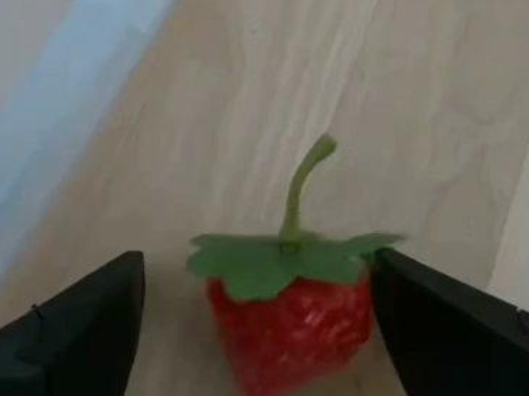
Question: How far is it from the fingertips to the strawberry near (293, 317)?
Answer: About 2.5 centimeters

